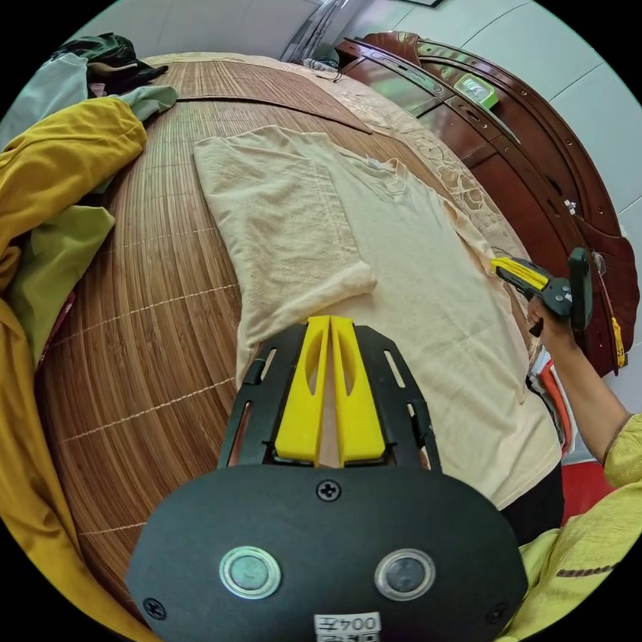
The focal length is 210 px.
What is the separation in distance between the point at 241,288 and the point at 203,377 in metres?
0.090

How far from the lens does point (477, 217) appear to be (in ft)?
2.257

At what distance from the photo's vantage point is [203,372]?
0.169 m

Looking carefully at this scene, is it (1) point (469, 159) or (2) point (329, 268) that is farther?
(1) point (469, 159)

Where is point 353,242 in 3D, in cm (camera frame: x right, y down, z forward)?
(4.6, -11.5, 29.8)

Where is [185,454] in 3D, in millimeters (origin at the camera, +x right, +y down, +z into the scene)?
(-113, 110, 137)

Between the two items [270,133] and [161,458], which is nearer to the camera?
[161,458]

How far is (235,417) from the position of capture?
0.070m

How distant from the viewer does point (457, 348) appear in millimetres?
323

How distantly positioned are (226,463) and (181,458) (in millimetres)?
132

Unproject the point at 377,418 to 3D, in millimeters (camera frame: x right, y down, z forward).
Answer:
(20, 35, 70)

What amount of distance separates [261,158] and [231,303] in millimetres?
264

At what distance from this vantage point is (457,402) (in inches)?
10.86

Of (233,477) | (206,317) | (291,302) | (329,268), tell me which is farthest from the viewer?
(329,268)

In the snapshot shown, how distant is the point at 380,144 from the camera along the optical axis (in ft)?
1.940

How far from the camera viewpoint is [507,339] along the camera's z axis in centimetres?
44.6

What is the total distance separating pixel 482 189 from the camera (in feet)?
2.298

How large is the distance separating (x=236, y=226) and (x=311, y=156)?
0.265 meters

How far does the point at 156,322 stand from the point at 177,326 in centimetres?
2.1

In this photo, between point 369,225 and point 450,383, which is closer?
point 450,383

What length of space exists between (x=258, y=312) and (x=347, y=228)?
0.635ft

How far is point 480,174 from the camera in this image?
0.709 m

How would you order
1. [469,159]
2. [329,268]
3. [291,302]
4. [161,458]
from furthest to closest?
1. [469,159]
2. [329,268]
3. [291,302]
4. [161,458]
